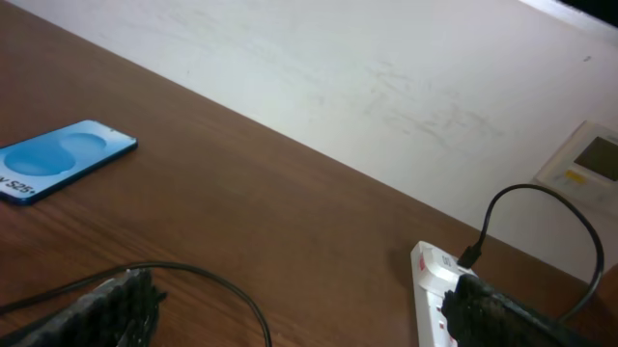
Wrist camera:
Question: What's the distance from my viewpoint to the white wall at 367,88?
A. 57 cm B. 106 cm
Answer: A

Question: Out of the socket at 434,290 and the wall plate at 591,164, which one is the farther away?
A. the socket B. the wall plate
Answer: B

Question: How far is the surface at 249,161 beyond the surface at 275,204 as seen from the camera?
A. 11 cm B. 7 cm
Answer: B

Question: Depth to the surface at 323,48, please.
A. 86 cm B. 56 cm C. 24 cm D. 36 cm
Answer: B

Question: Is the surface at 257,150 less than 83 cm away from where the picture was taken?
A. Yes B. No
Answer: A

